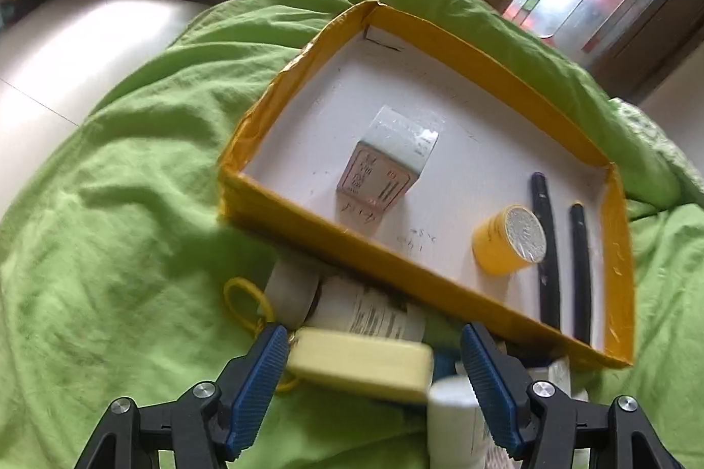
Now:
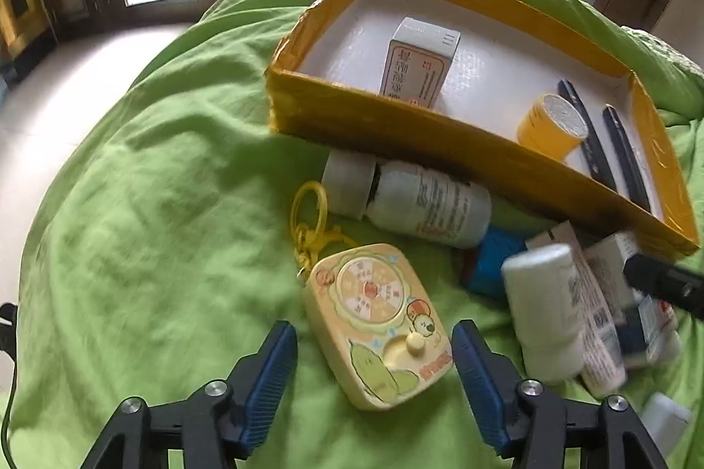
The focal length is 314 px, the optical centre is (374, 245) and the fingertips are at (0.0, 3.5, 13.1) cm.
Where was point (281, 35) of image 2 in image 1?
[251, 91]
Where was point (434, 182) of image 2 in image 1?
[371, 310]
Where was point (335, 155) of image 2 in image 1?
[279, 268]
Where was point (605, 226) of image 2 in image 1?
[539, 348]
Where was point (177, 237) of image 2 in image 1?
[124, 321]
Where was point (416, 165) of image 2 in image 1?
[358, 285]
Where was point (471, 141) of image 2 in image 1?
[414, 277]
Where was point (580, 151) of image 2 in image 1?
[533, 266]
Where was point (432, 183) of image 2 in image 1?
[369, 311]
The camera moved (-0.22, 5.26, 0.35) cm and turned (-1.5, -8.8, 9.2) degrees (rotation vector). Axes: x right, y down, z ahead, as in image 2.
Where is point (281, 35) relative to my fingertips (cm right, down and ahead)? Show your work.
Match in image 1: (251, 91)
Lens distortion: too large to triangulate
Estimated depth ≈ 17.5 cm
Right of the camera ≈ -6.4 cm
Down from the camera ≈ -14.5 cm
Offset = (right, down, depth) - fingertips = (-6.4, -14.5, 17.5) - (0.0, 3.5, 13.1) = (-6.4, -18.0, 4.4) cm
Between the fingers? no
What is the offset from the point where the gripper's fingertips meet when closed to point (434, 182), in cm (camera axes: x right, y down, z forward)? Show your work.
Match in image 1: (371, 310)
Lens distortion: small
Without the rotation = (371, 310) rotated by (1.5, 8.8, -9.2) degrees = (429, 298)
Parallax in y = 298 - 182 = 116 px
Pixels from centre = 298 - 245 = 53 px
Depth = (focal length · move down - pixels from centre · move ahead) / parallax = (314 · 5.26 - 53 · 0.35) / 116 = (1651.64 - 18.55) / 116 = 1633.09 / 116 = 14.1 cm
Right of the camera = (x - centre x) · depth / focal length = (434 - 374) · 14.1 / 314 = 2.7 cm
Down from the camera = (y - centre y) · depth / focal length = (182 - 245) · 14.1 / 314 = -2.8 cm
Offset = (right, down, depth) - fingertips = (2.7, -2.8, 14.1) - (0.0, 3.5, 13.1) = (2.7, -6.3, 1.0) cm
Between the fingers? no
